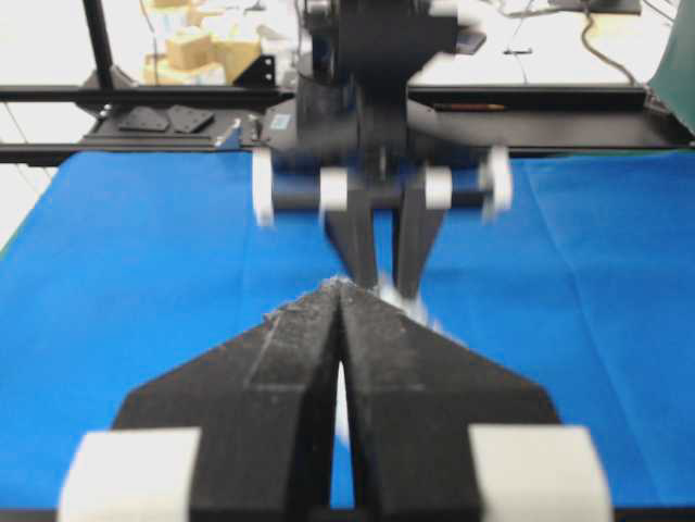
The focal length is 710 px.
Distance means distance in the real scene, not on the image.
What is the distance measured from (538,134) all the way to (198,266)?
0.436 metres

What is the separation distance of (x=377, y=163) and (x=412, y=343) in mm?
251

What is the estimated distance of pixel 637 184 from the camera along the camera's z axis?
2.356 ft

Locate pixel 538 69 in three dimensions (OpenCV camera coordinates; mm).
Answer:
(281, -293, 1020)

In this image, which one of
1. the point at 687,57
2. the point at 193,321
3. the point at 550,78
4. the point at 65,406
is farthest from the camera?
the point at 550,78

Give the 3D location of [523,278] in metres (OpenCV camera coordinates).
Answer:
(0.153, 0.006, 0.598)

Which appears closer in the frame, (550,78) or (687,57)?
(687,57)

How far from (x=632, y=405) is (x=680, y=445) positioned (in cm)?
4.0

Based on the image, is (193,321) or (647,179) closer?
(193,321)

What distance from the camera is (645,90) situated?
0.868m

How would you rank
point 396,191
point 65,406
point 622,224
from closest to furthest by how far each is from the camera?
point 396,191 → point 65,406 → point 622,224

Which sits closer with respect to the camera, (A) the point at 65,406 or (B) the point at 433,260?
(A) the point at 65,406

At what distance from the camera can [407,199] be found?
1.113 feet

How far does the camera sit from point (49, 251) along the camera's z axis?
24.34 inches

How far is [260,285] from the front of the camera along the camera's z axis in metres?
0.585

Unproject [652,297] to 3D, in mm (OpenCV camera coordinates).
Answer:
(254, 21, 580)

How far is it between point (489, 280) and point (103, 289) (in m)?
0.319

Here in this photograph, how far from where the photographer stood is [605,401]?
0.486 m

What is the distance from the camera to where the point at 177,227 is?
65.3cm

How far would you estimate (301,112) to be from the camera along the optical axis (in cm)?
76.1

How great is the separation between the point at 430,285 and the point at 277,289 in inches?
5.01

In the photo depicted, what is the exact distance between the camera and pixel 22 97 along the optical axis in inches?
35.37

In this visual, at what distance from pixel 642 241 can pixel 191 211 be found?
0.420 metres
